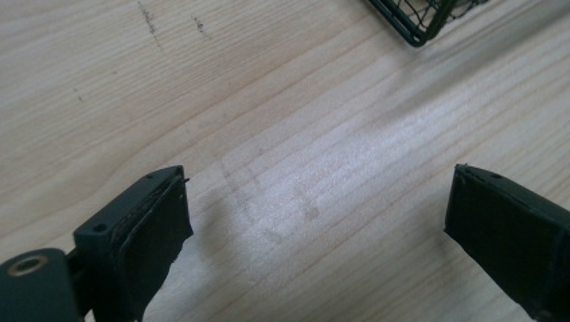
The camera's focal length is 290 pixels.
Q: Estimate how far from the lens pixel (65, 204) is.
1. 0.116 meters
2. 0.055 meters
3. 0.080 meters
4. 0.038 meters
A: 1. 0.116 meters
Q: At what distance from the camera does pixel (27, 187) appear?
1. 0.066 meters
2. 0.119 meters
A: 2. 0.119 meters
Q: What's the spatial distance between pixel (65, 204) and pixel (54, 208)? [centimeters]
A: 0.4 centimeters.
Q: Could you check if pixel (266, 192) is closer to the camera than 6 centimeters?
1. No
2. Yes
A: 1. No
